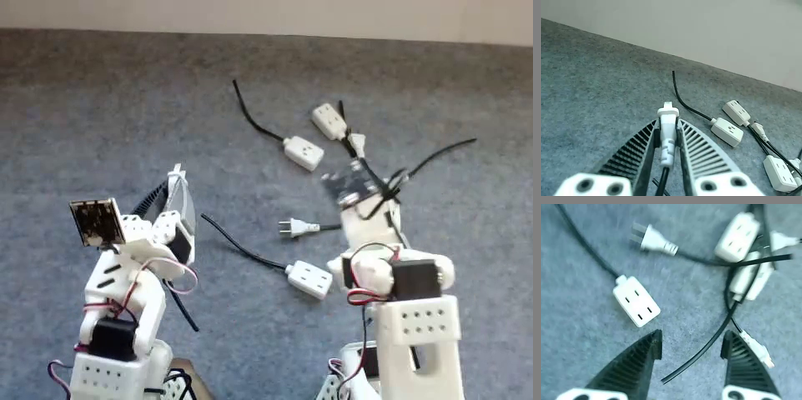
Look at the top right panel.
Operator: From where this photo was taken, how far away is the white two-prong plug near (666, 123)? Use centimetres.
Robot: Around 12.8cm.
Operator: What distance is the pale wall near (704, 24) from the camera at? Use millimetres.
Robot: Around 447mm.
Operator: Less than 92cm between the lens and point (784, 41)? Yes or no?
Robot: Yes.
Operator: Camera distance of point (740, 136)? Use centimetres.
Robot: Around 31.0cm.
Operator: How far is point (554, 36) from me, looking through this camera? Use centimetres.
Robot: Around 39.9cm.
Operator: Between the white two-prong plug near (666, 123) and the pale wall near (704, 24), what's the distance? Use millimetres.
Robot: Around 382mm.
